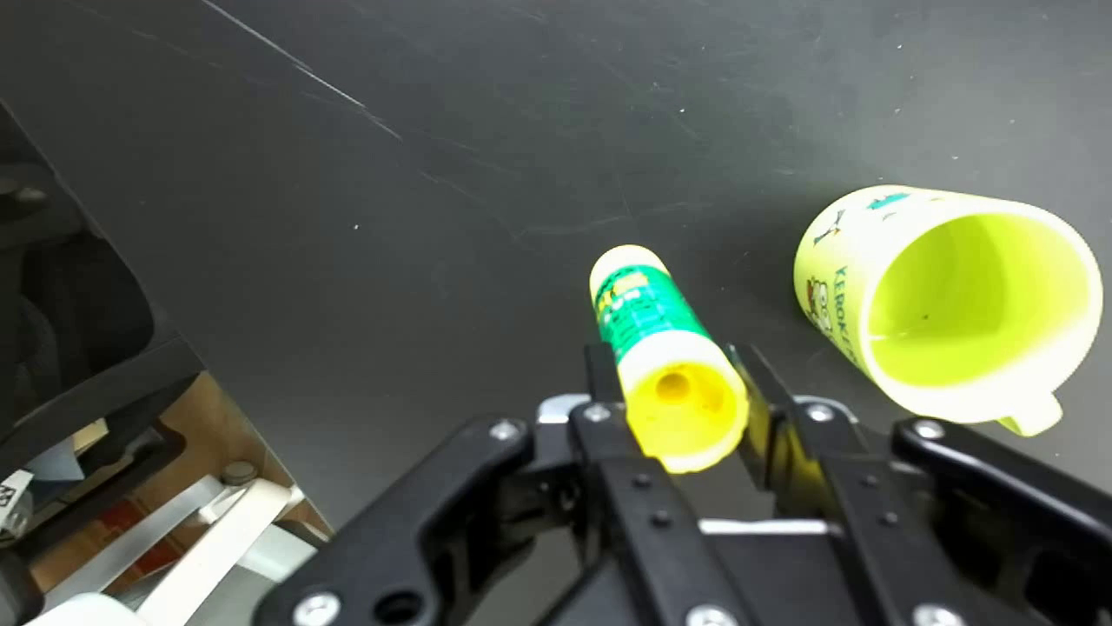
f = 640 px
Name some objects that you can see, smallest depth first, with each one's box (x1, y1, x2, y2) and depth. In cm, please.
1. yellow cup: [794, 185, 1102, 436], 31.0 cm
2. black office chair: [0, 118, 202, 626], 65.1 cm

